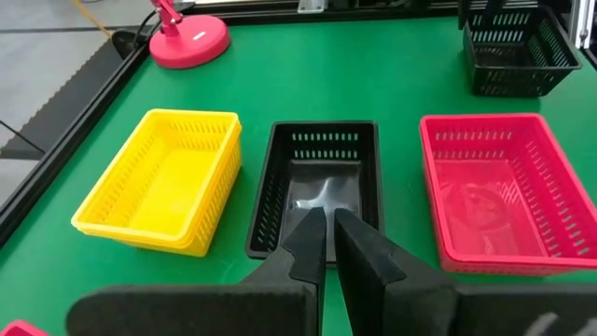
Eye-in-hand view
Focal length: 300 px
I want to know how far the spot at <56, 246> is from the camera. Along the camera's viewing axis, the spot at <56, 246> is 33.0 centimeters out.
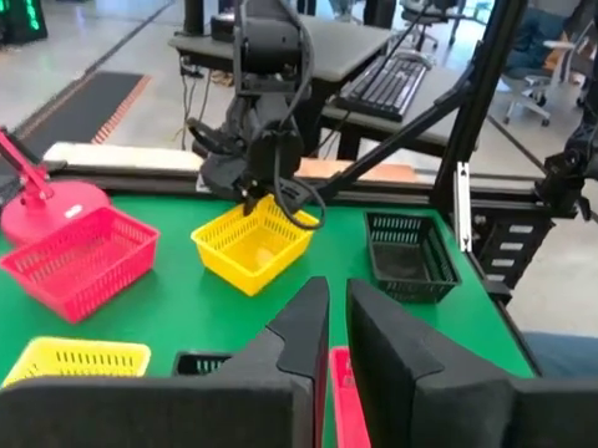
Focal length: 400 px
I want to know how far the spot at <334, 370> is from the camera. Along the camera's viewing axis, the spot at <334, 370> is 39.5 centimeters out.
